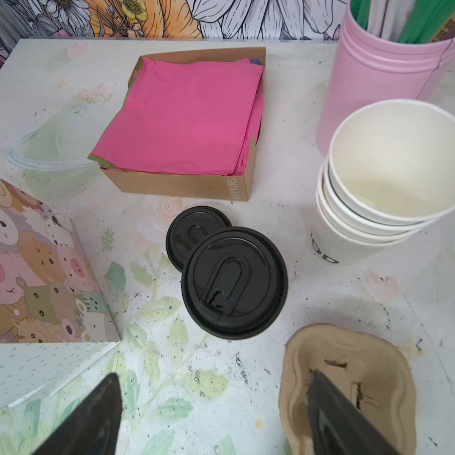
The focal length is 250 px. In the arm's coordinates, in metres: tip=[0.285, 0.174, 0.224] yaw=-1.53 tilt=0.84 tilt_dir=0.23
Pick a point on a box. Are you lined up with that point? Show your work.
Box: pixel (210, 187)
Where the gripper would land if lowered straight down: (254, 353)
Gap right in the picture ≈ -0.048 m
Gap up in the picture ≈ 0.194 m
Picture right, in the arm's axes = (cos(yaw), sin(yaw)) = (cos(-1.53), sin(-1.53)) = (0.041, -0.999)
Picture up, in the arm's axes = (-sin(yaw), cos(yaw)) = (0.999, 0.041)
Move = gap right × picture right + gap up × picture up = -0.048 × (0.041, -0.999) + 0.194 × (0.999, 0.041) = (0.192, 0.056) m
New position = tip + move = (0.285, 0.174) + (0.192, 0.056) = (0.477, 0.230) m
Distance to move = √(0.192² + 0.056²) = 0.200 m
Lined up (within 0.02 m)? 0.200 ≥ 0.02, so no
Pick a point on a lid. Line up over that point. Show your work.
Lid: pixel (235, 272)
Where the gripper would land if lowered straight down: (254, 353)
Gap right in the picture ≈ -0.005 m
Gap up in the picture ≈ 0.060 m
Picture right, in the arm's axes = (cos(yaw), sin(yaw)) = (cos(-1.53), sin(-1.53)) = (0.041, -0.999)
Picture up, in the arm's axes = (-sin(yaw), cos(yaw)) = (0.999, 0.041)
Move = gap right × picture right + gap up × picture up = -0.005 × (0.041, -0.999) + 0.060 × (0.999, 0.041) = (0.060, 0.007) m
New position = tip + move = (0.285, 0.174) + (0.060, 0.007) = (0.345, 0.181) m
Distance to move = √(0.060² + 0.007²) = 0.060 m
Lined up to begin with (within 0.02 m)? 0.060 ≥ 0.02, so no
